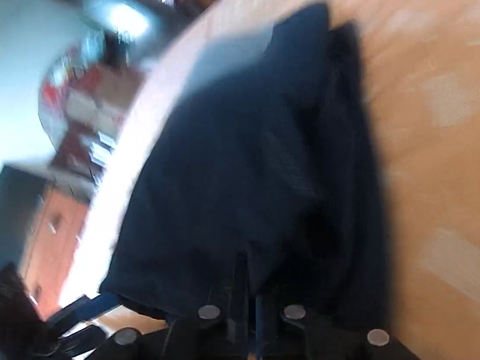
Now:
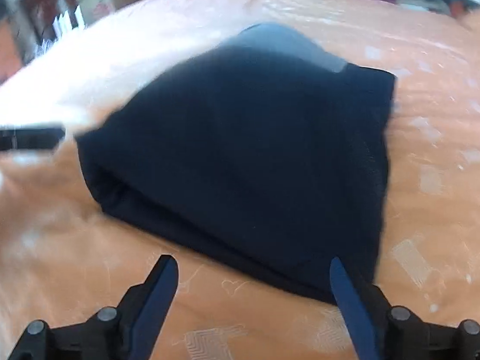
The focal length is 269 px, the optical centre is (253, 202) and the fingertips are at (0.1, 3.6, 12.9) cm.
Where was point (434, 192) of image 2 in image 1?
[459, 114]
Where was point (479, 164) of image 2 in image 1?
out of view
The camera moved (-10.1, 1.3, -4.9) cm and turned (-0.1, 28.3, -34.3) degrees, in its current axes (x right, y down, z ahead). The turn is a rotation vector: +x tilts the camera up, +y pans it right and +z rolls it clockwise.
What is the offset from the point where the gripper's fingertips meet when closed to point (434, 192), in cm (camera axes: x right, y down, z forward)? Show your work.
Match in image 1: (459, 114)
Lens distortion: large, but it has little effect on this depth
Without the rotation = (459, 114) rotated by (0.1, -28.3, 34.3) degrees = (312, 202)
Parallax in x = 312 - 434 = -122 px
Pixels from centre = 312 - 253 = 59 px
Depth = (focal length · move right - pixels from centre · move ahead) / parallax = (269 · (-10.1) - 59 · (-4.9)) / (-122) = (-2716.9 - (-289.1)) / (-122) = -2427.8 / (-122) = 19.9 cm
Right of the camera ≈ 16.0 cm
Down from the camera ≈ -0.9 cm
Offset = (right, down, depth) - fingertips = (16.0, -0.9, 19.9) - (0.1, 3.6, 12.9) = (15.9, -4.5, 7.0) cm
Between the fingers? no
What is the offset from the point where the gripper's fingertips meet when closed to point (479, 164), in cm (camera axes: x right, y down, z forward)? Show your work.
Match in image 1: out of view, so can't triangulate
Depth ≈ 21.2 cm
Right of the camera ≈ 24.4 cm
Down from the camera ≈ -4.1 cm
Offset = (right, down, depth) - fingertips = (24.4, -4.1, 21.2) - (0.1, 3.6, 12.9) = (24.3, -7.7, 8.3) cm
Between the fingers? no
